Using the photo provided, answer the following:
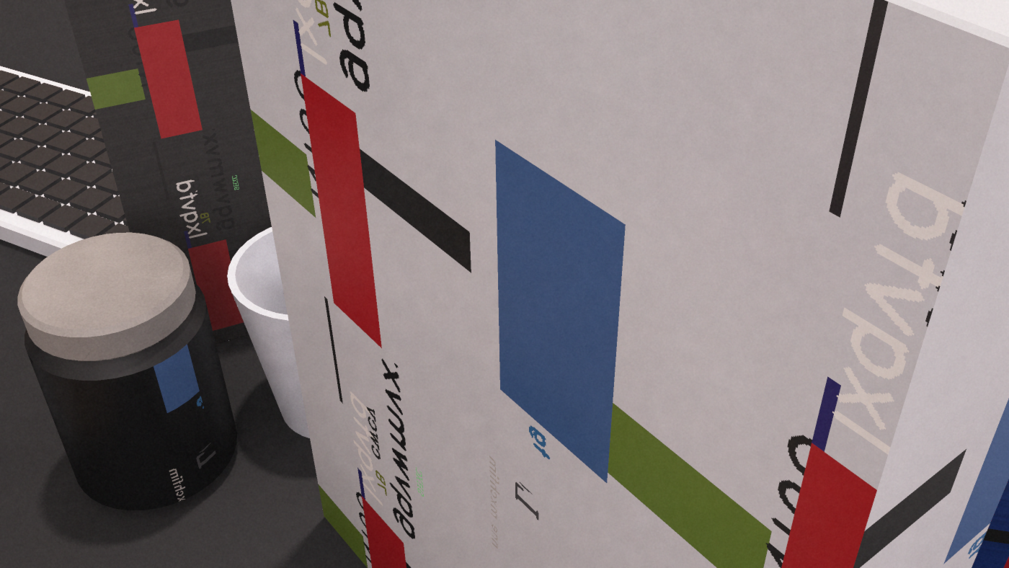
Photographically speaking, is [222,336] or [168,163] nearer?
[168,163]

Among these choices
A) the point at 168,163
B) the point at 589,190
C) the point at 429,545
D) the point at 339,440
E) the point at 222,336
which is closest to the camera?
the point at 589,190

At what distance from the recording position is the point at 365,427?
1.133ft

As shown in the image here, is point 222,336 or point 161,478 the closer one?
point 161,478

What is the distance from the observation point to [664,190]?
17.8 centimetres

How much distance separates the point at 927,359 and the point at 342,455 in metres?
0.258

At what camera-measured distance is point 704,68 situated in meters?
0.160

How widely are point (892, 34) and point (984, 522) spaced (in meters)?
0.130

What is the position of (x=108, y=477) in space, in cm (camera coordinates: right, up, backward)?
(-15.2, -7.4, -41.4)

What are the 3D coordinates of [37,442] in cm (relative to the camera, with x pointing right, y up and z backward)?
(-20.1, -6.8, -46.3)

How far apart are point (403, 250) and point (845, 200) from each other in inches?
5.55

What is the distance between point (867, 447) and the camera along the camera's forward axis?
0.539 ft

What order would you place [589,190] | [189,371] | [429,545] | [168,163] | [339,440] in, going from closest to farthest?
[589,190] → [429,545] → [339,440] → [189,371] → [168,163]

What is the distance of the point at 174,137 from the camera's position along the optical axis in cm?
44.1

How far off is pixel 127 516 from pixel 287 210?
17.9 cm

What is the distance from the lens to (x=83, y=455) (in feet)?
1.347

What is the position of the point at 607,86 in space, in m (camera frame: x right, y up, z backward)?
(0.017, 0.033, -0.179)

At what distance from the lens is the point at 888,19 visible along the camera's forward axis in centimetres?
13.1

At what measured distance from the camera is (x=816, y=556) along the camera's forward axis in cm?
18.5

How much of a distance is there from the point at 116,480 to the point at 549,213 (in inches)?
10.79

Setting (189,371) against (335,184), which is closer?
(335,184)

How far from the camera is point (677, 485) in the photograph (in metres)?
0.212

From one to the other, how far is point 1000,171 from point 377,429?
235mm
